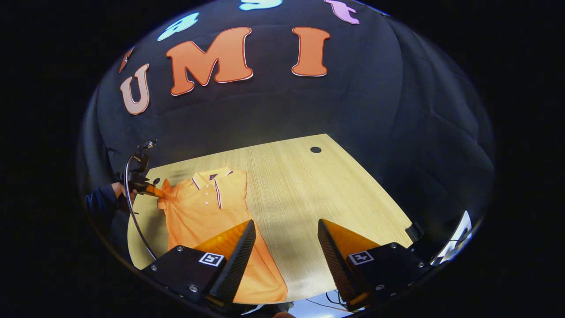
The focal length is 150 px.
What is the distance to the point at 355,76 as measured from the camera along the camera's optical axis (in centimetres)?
49.8

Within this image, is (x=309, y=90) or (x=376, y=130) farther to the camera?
(x=376, y=130)

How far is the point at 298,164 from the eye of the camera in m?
0.569

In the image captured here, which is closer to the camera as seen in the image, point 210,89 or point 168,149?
point 210,89

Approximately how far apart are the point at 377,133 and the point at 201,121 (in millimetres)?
858

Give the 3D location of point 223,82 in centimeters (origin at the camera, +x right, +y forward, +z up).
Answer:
(-22.8, 42.4, 34.4)

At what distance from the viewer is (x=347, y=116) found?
69.3 cm

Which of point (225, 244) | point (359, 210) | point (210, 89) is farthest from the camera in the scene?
point (210, 89)

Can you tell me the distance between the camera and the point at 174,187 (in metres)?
0.460

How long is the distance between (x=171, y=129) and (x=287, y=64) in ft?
1.972

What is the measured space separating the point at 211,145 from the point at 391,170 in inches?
38.94

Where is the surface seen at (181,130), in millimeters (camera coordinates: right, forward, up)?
(-472, 518, 171)

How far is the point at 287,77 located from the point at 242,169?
0.463 metres

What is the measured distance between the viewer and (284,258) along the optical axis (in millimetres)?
268

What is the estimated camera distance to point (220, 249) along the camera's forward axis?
8.2cm

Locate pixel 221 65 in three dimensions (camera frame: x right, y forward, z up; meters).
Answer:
(-0.226, 0.363, 0.404)

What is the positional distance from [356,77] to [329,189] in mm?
609

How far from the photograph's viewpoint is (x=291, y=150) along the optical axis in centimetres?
65.8

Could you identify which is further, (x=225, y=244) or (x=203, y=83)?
(x=203, y=83)

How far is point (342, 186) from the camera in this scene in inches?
17.97

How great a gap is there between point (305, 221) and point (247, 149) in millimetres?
475

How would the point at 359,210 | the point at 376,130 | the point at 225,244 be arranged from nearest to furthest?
the point at 225,244
the point at 359,210
the point at 376,130

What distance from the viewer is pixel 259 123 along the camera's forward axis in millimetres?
617
